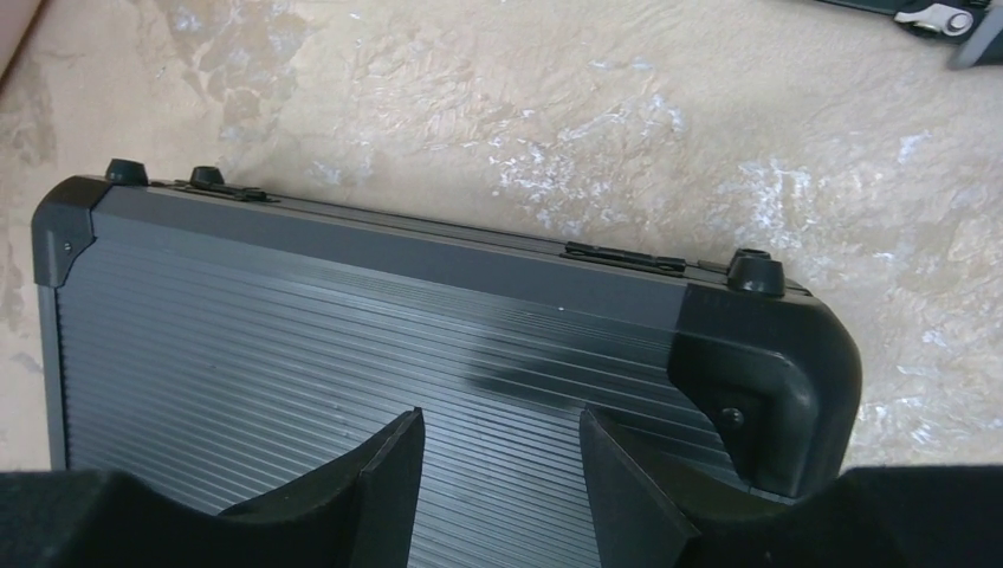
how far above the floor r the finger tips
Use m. I'd estimate 0.112 m.
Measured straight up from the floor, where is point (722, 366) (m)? It's 0.094 m up.
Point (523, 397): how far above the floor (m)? It's 0.098 m up.
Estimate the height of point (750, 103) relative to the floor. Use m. It's 0.000 m up.
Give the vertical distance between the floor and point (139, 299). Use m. It's 0.101 m up.
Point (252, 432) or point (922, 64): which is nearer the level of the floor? Point (922, 64) is lower.
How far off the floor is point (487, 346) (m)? Its height is 0.098 m.
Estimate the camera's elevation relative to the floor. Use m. It's 0.241 m up.
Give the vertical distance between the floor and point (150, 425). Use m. Its height is 0.102 m.
